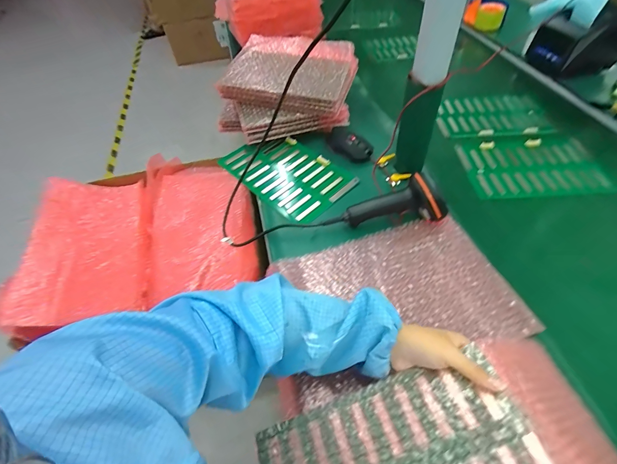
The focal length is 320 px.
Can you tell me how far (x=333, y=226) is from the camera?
644 mm

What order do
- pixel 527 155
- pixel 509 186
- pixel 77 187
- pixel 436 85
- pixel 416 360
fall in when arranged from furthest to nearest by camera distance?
pixel 77 187 > pixel 527 155 > pixel 509 186 > pixel 436 85 > pixel 416 360

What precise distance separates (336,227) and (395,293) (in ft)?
0.66

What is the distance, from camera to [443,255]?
532 mm

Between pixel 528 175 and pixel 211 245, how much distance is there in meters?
0.74

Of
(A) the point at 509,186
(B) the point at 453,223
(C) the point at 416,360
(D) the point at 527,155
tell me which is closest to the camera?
(C) the point at 416,360

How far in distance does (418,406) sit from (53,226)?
896 millimetres

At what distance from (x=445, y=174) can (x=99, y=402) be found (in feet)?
2.47

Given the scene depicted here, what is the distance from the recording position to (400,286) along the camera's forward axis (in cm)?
50.1

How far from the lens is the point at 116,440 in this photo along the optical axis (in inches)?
8.28

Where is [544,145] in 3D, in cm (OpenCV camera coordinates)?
(55.5, -20.4, 74.3)

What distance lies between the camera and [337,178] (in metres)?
0.67

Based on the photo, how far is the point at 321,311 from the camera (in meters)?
0.38

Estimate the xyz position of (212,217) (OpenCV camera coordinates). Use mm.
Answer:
(-258, -39, 868)

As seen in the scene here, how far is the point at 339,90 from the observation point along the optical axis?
2.351 ft

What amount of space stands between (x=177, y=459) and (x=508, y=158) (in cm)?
80.0

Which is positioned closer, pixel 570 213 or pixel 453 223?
pixel 453 223

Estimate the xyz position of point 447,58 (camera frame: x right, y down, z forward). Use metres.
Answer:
(0.220, -0.273, 0.503)

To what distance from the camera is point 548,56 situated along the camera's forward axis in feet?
3.05

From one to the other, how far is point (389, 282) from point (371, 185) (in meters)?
0.23

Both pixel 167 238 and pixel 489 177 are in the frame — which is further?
pixel 167 238

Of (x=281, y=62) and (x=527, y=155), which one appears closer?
(x=527, y=155)

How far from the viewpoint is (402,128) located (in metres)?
0.62
